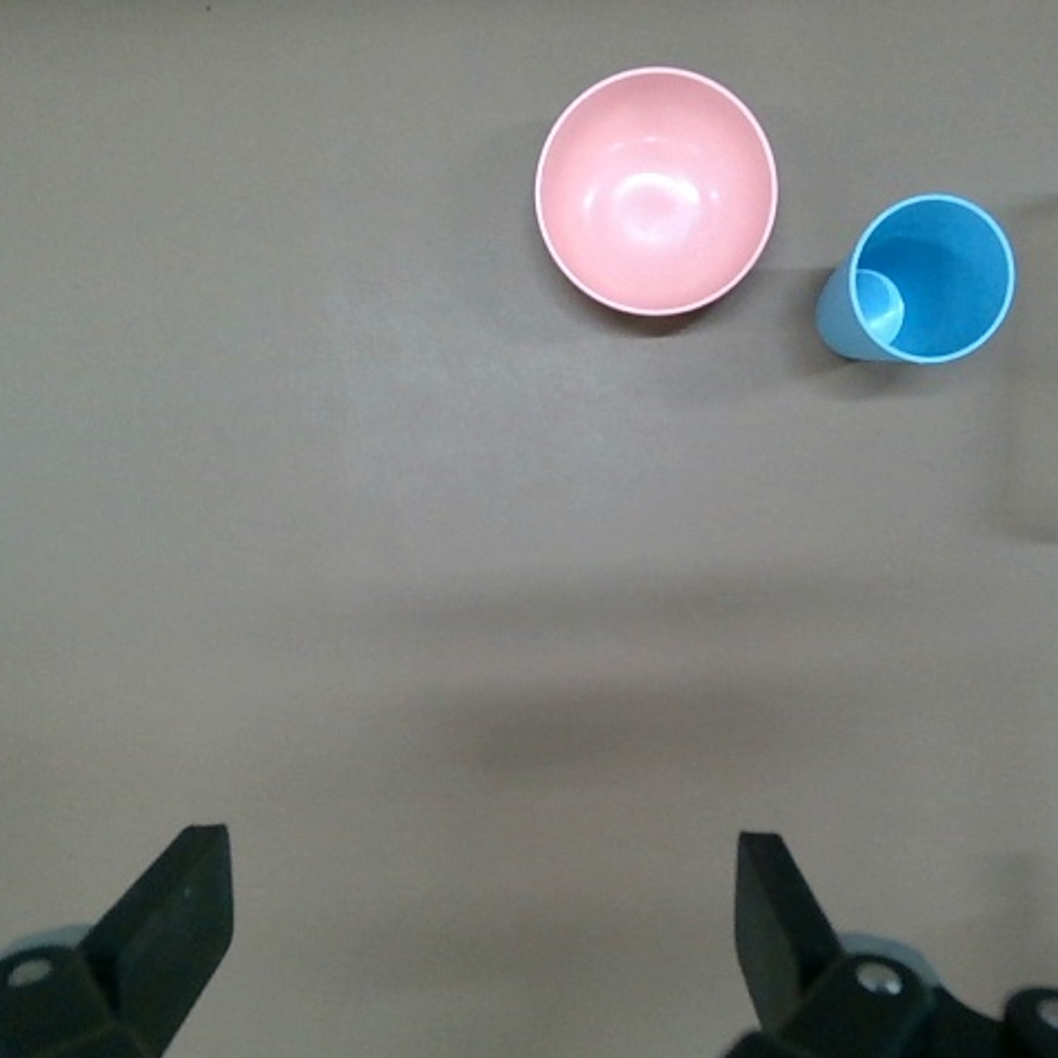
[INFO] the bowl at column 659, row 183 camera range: 52 cm
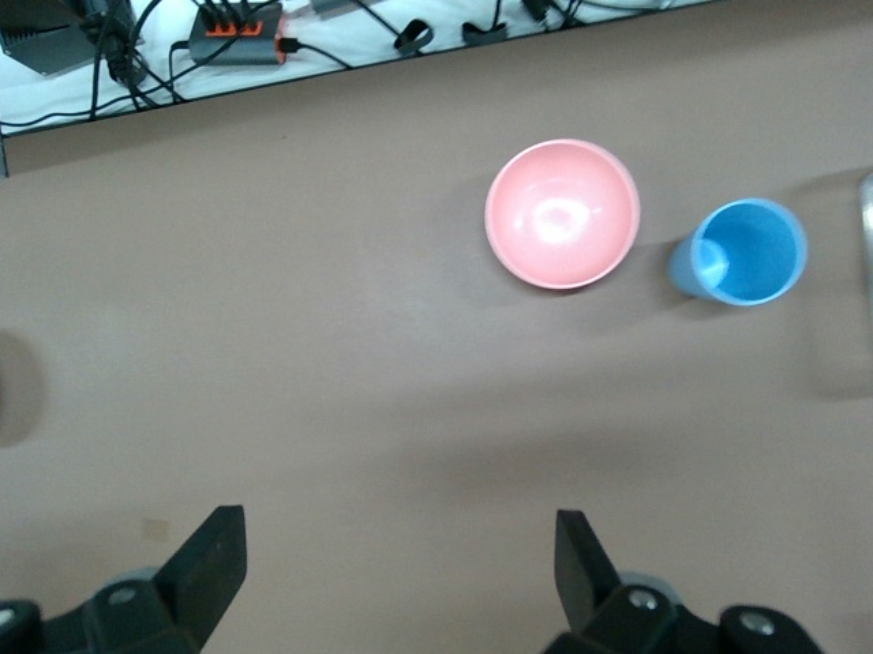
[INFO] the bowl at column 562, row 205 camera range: 52 cm
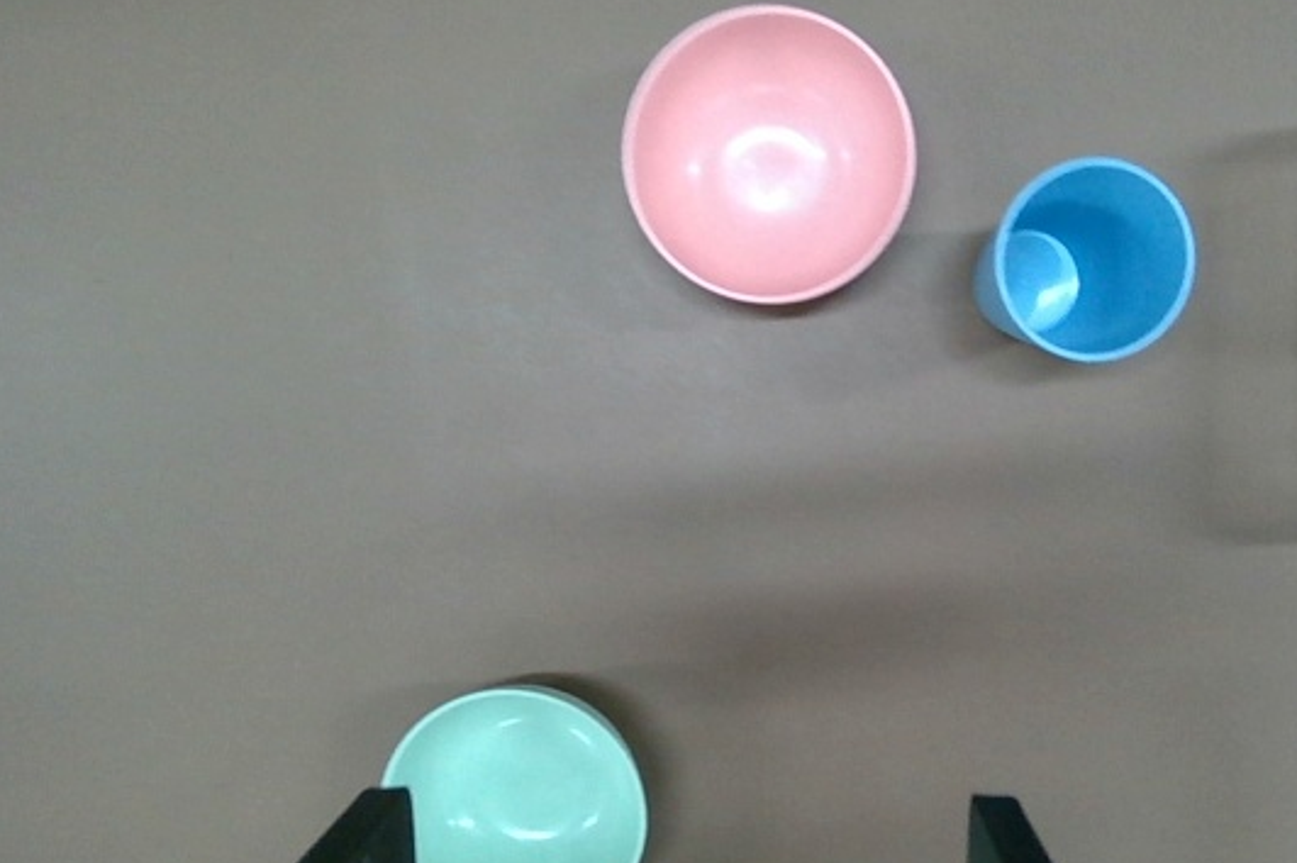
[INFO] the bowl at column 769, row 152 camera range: 48 cm
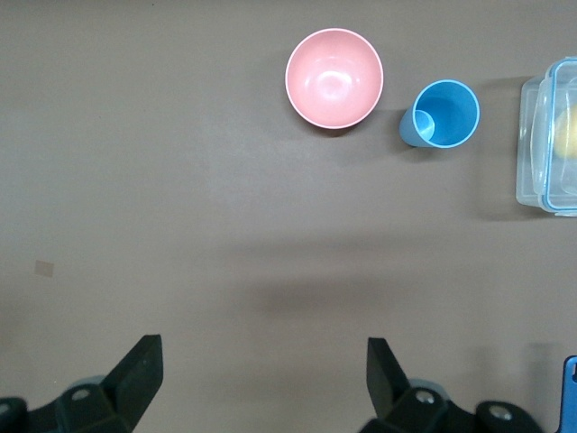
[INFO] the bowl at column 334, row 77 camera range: 52 cm
